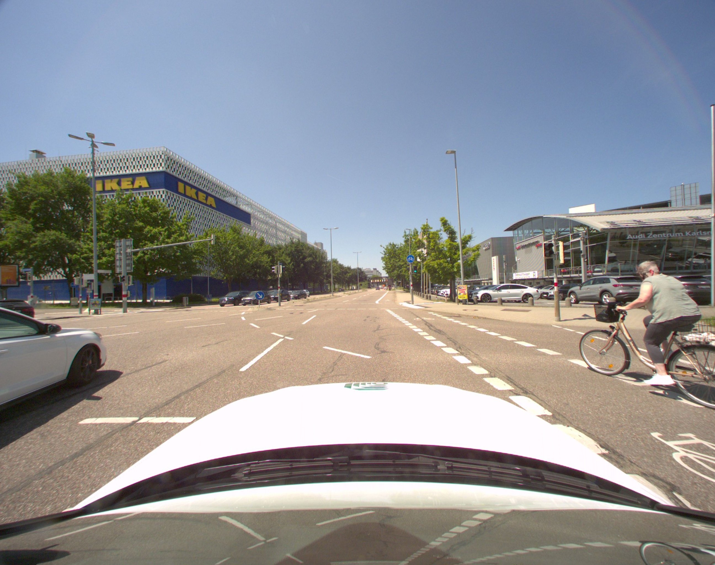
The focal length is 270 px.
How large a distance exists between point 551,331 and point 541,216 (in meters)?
39.9

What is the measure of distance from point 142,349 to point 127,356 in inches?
20.1

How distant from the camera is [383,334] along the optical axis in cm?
808

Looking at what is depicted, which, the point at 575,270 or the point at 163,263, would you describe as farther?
the point at 163,263

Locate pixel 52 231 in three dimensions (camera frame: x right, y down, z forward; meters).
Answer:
(-42.52, -6.70, 36.71)

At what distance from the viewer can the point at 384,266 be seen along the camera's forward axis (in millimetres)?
56221

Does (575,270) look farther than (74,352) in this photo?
Yes

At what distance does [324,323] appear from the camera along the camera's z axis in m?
11.1

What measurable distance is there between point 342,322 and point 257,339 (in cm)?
415

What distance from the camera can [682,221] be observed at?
2607cm

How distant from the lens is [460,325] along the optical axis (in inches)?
376

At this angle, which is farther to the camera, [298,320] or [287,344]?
[298,320]

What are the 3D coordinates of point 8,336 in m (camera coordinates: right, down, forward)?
(-4.22, 0.65, 3.18)

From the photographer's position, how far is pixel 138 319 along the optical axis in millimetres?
15138

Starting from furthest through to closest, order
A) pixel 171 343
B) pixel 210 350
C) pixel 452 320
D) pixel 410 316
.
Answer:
pixel 410 316 → pixel 452 320 → pixel 171 343 → pixel 210 350

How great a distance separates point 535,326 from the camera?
30.2ft

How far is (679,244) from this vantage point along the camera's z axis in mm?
43233

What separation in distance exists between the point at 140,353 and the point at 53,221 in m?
50.7

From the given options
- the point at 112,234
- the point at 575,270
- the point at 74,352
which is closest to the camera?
the point at 74,352

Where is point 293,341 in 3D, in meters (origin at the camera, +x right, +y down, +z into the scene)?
(-1.89, 1.65, 7.40)

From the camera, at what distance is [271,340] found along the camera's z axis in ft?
24.6

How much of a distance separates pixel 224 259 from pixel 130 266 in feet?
70.8

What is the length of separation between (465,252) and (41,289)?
8004cm
